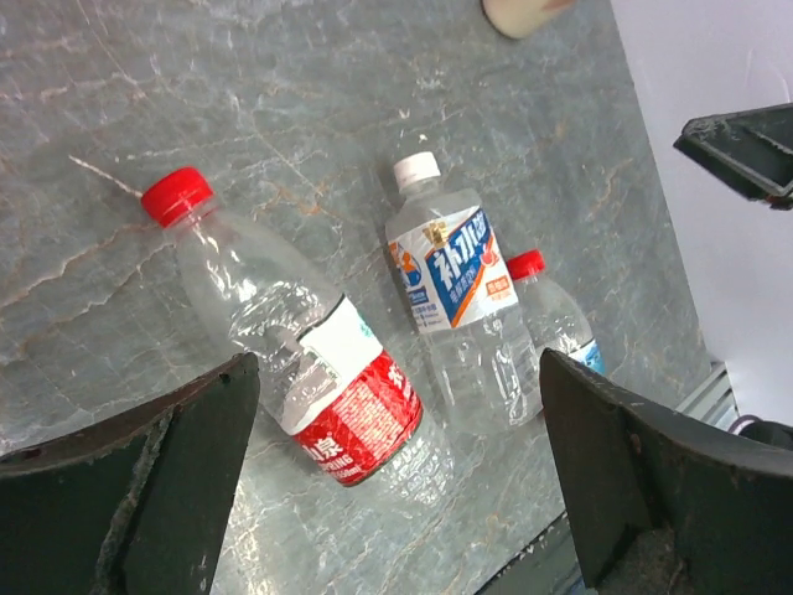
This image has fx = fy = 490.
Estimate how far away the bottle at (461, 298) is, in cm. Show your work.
True size ~ 19.4 cm
Edge pixels: (410, 156), (509, 427)
Size in the image = sqrt((509 - 410)**2 + (427 - 156)**2) = 289 px
Distance from the camera = focal length * true size / size in the image = 490 * 19.4 / 289 = 32.9 cm
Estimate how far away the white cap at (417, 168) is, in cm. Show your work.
True size ~ 2.9 cm
Edge pixels: (395, 177), (435, 162)
Size in the image = sqrt((435 - 395)**2 + (177 - 162)**2) = 43 px
Distance from the camera = focal length * true size / size in the image = 490 * 2.9 / 43 = 33.0 cm
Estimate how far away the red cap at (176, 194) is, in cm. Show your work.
True size ~ 3.0 cm
Edge pixels: (149, 213), (202, 177)
Size in the image = sqrt((202 - 149)**2 + (213 - 177)**2) = 64 px
Distance from the camera = focal length * true size / size in the image = 490 * 3.0 / 64 = 23.0 cm
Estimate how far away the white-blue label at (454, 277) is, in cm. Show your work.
True size ~ 6.9 cm
Edge pixels: (433, 221), (471, 321)
Size in the image = sqrt((471 - 433)**2 + (321 - 221)**2) = 107 px
Distance from the camera = focal length * true size / size in the image = 490 * 6.9 / 107 = 31.6 cm
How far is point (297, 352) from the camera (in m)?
0.248
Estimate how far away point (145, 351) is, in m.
0.244
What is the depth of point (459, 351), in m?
0.326
